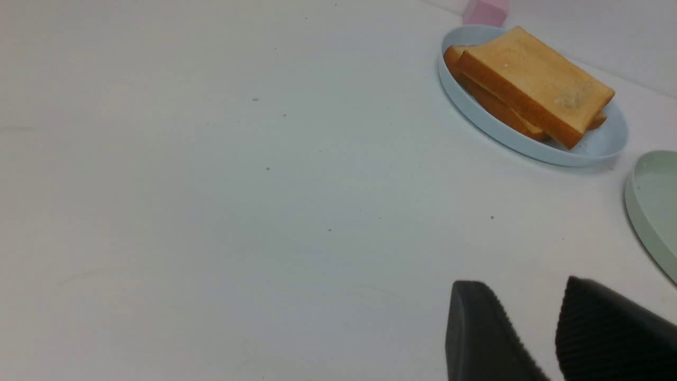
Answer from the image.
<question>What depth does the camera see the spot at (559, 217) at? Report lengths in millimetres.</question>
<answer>That's 349 millimetres.</answer>
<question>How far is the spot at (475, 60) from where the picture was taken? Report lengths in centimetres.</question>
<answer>Approximately 39.8 centimetres.</answer>
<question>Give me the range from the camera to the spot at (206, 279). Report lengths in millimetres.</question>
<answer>229 millimetres.</answer>
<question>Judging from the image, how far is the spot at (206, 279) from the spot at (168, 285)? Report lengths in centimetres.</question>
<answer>Estimated: 1.7 centimetres.</answer>
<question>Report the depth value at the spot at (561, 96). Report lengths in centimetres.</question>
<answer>I'd say 40.0 centimetres.</answer>
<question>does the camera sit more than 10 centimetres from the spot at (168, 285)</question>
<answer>yes</answer>
